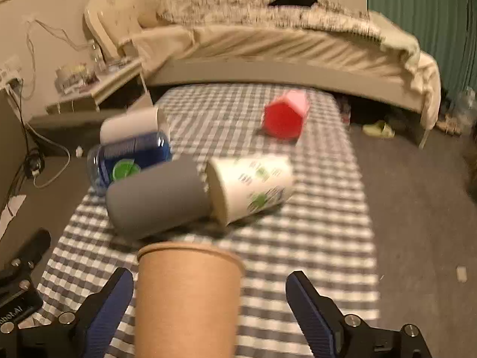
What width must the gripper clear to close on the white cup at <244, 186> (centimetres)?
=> Around 5.8 cm.
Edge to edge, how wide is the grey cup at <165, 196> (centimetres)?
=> Around 6.6 cm.
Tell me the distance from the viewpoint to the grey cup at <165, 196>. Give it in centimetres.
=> Around 22.0 cm.
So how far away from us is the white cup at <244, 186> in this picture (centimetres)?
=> Around 21.5 cm.
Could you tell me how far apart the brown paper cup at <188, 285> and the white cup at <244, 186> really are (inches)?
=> Around 4.4 in.
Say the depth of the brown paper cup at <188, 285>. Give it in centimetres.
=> Around 14.2 cm.
